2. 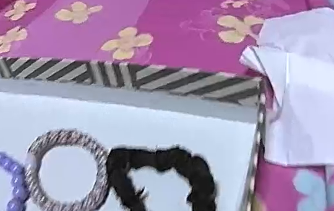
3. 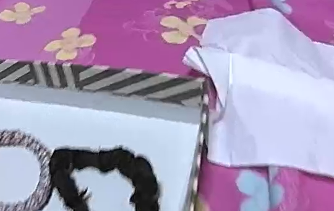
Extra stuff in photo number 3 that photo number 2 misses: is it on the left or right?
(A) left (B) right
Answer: B
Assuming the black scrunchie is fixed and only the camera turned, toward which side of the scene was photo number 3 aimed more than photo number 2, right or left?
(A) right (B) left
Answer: A
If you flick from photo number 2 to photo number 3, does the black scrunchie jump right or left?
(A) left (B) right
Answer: A
